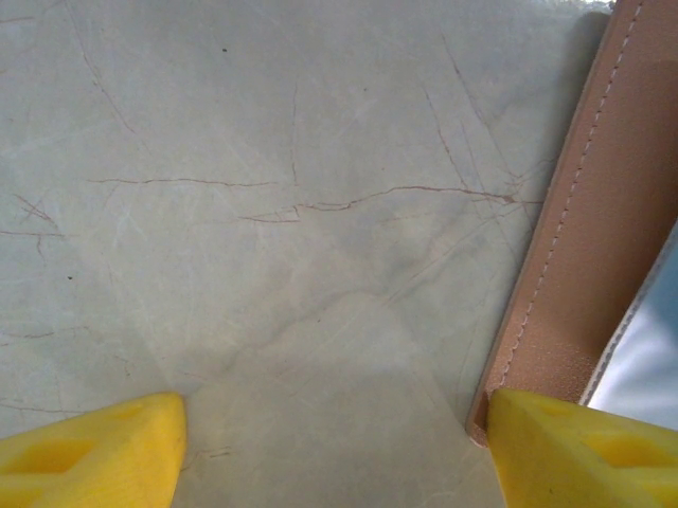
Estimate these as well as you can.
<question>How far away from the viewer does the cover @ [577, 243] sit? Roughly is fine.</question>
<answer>0.09 m.</answer>
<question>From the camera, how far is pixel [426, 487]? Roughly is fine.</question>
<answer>0.10 m.</answer>
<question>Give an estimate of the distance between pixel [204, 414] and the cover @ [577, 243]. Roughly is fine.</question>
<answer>0.09 m.</answer>
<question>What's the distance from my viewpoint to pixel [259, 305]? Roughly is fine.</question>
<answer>0.09 m.</answer>
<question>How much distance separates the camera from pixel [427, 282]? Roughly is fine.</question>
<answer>0.09 m.</answer>
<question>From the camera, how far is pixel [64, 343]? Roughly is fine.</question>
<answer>0.09 m.</answer>
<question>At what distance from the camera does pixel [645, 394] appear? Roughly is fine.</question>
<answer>0.09 m.</answer>
